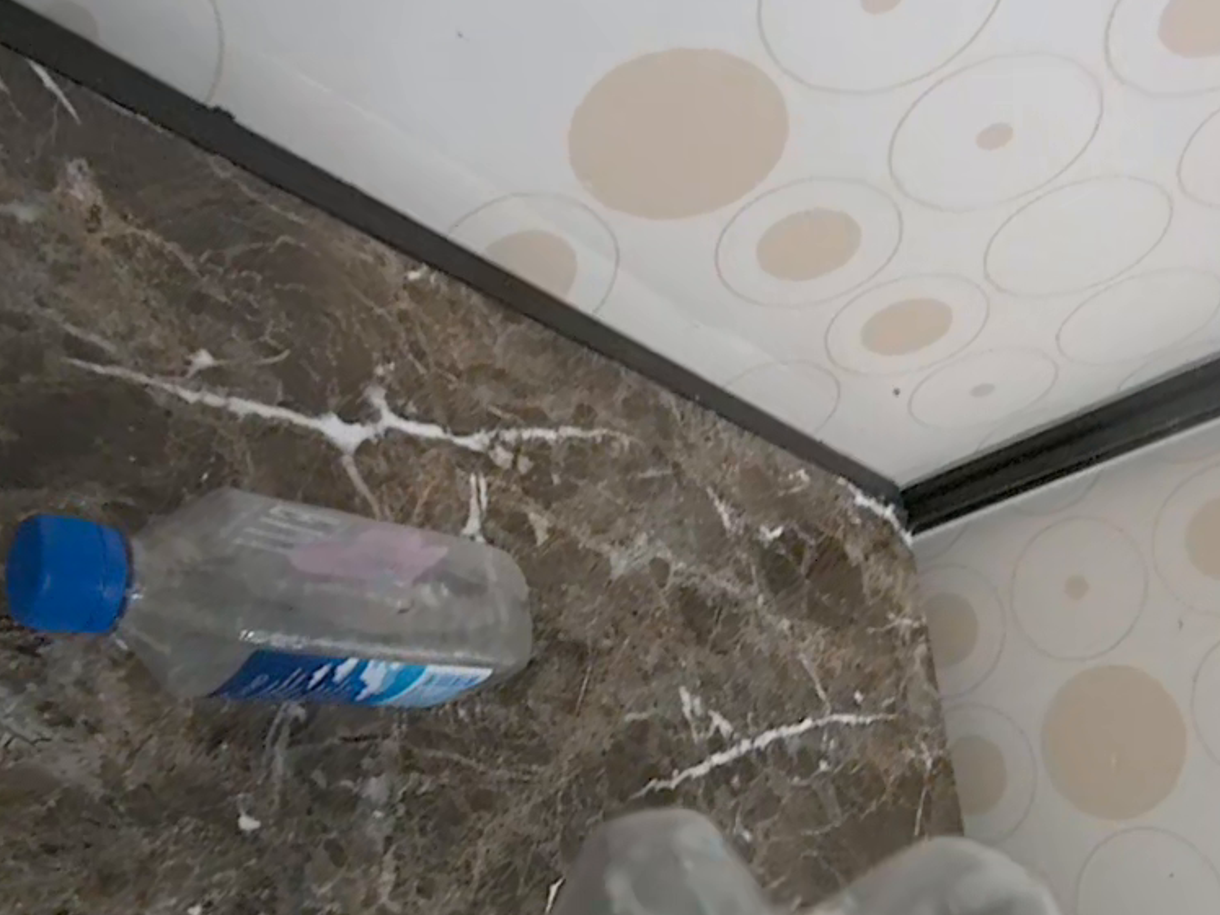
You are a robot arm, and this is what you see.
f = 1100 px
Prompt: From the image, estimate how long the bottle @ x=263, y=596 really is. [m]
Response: 0.163 meters

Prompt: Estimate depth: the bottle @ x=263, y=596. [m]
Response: 0.325 meters

